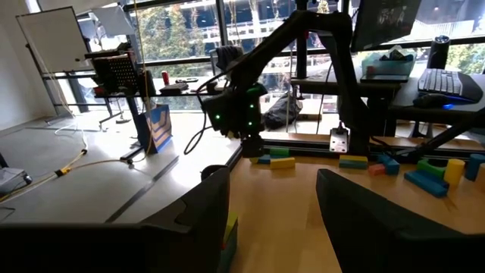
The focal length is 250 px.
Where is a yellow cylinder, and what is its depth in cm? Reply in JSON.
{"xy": [455, 167], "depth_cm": 56.7}
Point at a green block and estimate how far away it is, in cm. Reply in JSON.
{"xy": [436, 171], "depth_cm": 59.8}
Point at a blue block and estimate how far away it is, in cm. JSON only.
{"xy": [421, 180], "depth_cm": 58.7}
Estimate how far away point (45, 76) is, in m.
4.176
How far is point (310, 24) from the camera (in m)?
0.536
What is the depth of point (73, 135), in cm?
373.7
